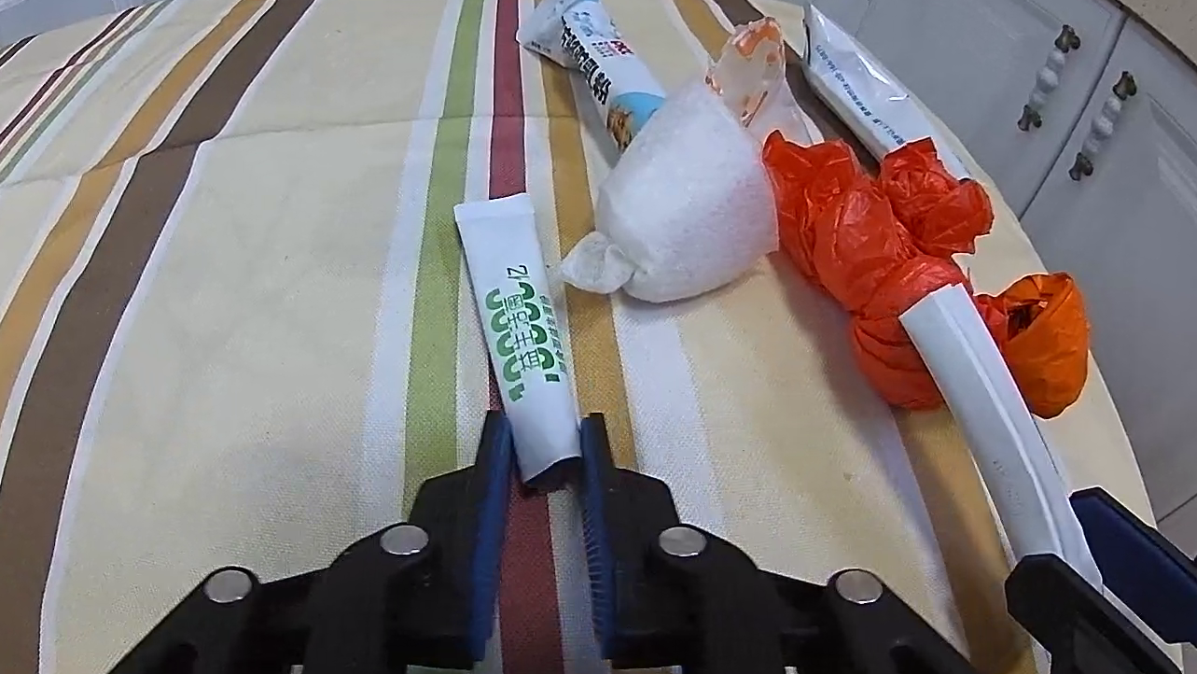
The physical width of the white tube @ (500, 241) comes out to 0.7in.
